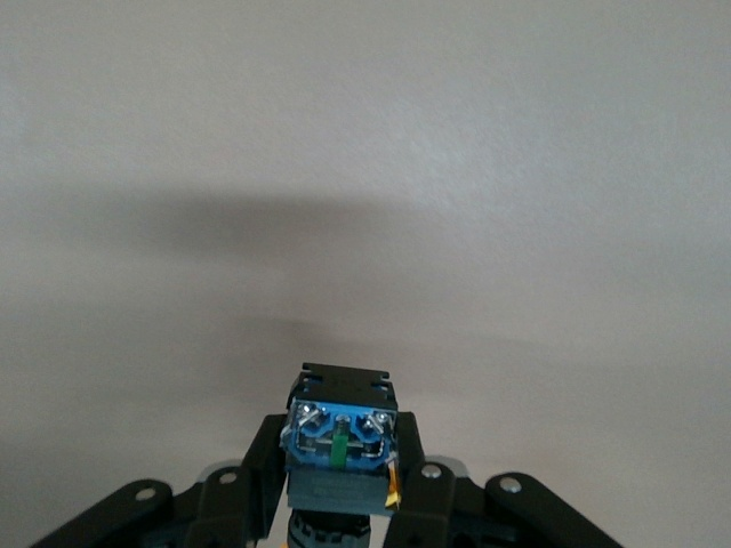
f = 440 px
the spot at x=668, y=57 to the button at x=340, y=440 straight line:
24.4cm
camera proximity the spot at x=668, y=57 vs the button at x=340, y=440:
The button at x=340, y=440
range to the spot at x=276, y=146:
22.8cm
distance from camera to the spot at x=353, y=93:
22.3cm
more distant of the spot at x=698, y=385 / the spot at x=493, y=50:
The spot at x=698, y=385
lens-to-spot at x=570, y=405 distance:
25.7cm
